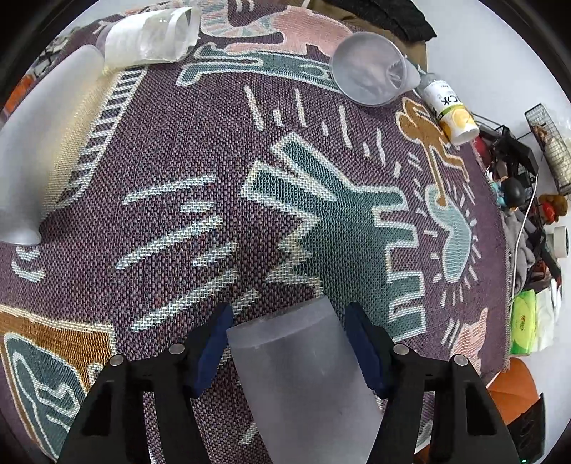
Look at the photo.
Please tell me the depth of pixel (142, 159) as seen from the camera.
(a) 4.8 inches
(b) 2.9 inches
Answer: a
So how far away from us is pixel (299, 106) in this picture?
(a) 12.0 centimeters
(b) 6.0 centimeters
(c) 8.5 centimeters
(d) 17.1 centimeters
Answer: d
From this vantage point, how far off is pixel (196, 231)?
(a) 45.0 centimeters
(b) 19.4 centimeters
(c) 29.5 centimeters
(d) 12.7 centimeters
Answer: d
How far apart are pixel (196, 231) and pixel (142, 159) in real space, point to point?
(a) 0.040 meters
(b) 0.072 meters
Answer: b
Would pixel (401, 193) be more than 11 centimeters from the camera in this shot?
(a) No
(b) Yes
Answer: b
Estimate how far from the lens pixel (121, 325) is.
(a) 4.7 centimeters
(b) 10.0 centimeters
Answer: b
